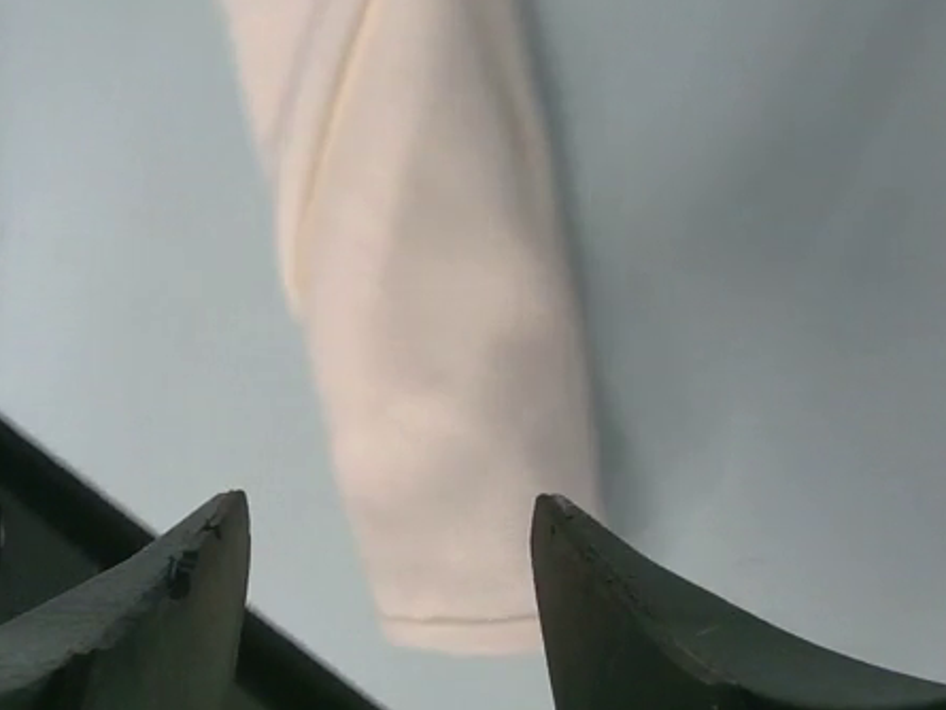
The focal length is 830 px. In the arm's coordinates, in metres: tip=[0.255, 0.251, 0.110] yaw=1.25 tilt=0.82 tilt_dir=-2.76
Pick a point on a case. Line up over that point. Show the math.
Case: at (421, 300)
Where the gripper would land: (602, 373)
Error right in the picture: about -0.051 m
Error up in the picture: about 0.017 m
Picture right, in the arm's axes = (cos(yaw), sin(yaw)) = (cos(1.25), sin(1.25)) = (0.315, 0.949)
Picture up, in the arm's axes = (-sin(yaw), cos(yaw)) = (-0.949, 0.315)
Move = error right * picture right + error up * picture up = -0.051 * (0.315, 0.949) + 0.017 * (-0.949, 0.315) = (-0.032, -0.043) m
Goal = tip + move = (0.255, 0.251) + (-0.032, -0.043) = (0.223, 0.208) m
Length of the move = sqrt((-0.032)^2 + (-0.043)^2) = 0.054 m
Lined up before moving (within 0.02 m)? 0.054 >= 0.02, so no
